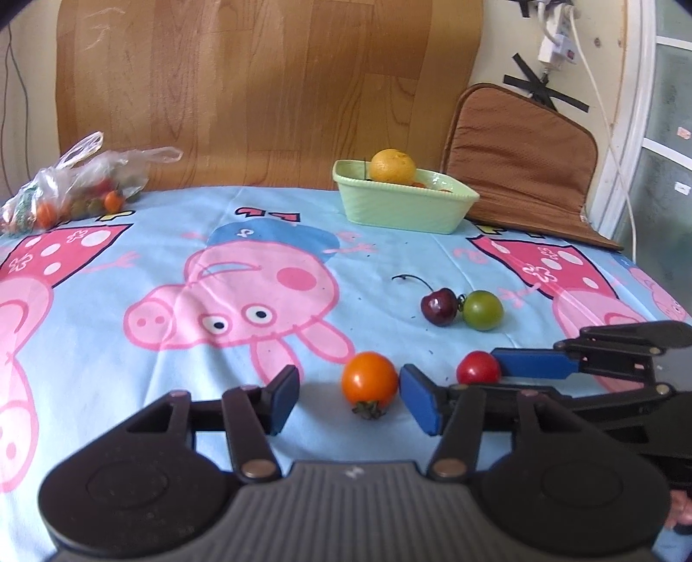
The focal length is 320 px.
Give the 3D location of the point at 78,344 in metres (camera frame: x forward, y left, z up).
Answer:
(0.159, 0.189, -0.032)

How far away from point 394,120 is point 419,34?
0.162 metres

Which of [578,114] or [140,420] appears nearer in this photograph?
[140,420]

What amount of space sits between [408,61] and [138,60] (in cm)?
45.2

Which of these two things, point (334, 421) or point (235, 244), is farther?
point (235, 244)

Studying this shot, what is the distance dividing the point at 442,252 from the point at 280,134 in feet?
1.111

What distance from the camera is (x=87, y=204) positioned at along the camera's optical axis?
325 mm

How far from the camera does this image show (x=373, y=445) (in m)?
0.146

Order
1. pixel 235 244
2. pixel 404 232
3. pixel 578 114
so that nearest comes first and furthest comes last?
1. pixel 235 244
2. pixel 404 232
3. pixel 578 114

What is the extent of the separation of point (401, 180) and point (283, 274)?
251 millimetres

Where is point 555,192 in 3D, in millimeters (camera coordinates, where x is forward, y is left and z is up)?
(562, -426, 222)

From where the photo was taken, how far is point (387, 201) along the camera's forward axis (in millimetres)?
339

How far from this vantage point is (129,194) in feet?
1.196

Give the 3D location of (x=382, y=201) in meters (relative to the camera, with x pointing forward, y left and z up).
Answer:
(0.340, -0.031, 0.104)

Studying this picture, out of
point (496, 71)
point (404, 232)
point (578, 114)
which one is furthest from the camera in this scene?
point (578, 114)

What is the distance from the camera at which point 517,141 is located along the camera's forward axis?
19.46 inches

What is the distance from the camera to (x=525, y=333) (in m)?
0.227

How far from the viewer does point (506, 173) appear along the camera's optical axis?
0.531 meters

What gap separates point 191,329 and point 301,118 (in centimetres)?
41.1

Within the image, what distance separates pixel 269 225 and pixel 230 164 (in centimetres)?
23.8

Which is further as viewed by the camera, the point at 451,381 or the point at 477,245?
the point at 477,245

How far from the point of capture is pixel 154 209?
0.360m

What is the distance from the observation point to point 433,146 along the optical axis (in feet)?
1.689
